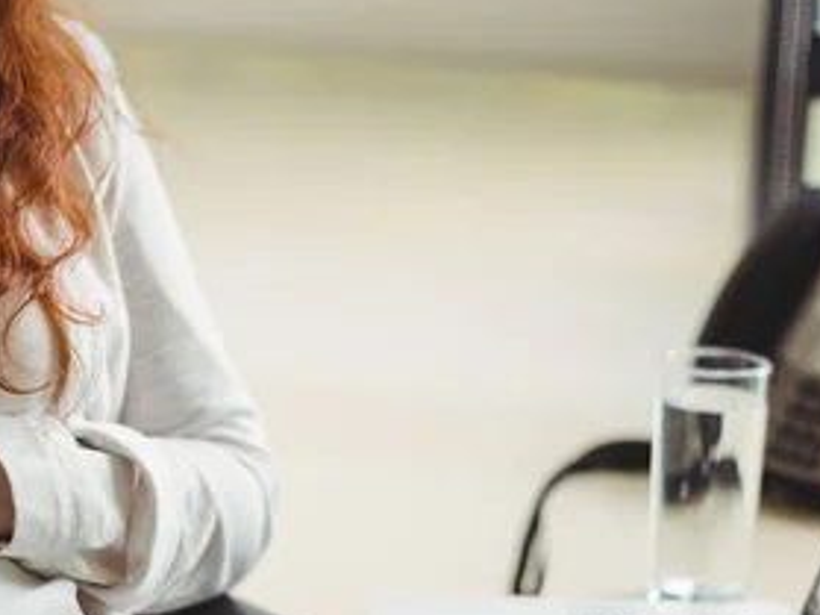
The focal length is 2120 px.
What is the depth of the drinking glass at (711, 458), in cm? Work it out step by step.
Edge pixels: (716, 346), (695, 601)
True size ≈ 19.8 cm
Size in pixels = √((716 - 695)² + (601 - 346)²) = 256 px
Distance from the camera = focal length · true size / size in pixels = 2120 · 19.8 / 256 = 164.0 cm
